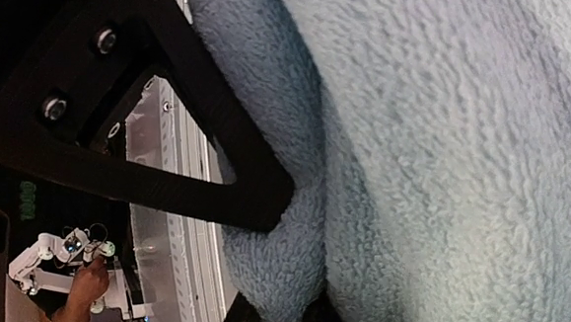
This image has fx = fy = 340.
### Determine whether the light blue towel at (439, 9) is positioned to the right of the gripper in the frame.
Yes.

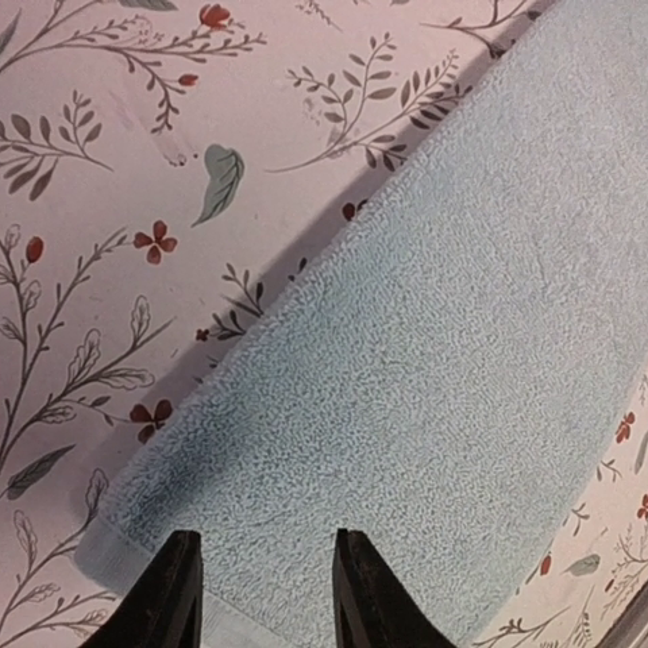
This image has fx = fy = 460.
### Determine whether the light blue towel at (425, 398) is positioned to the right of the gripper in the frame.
Yes.

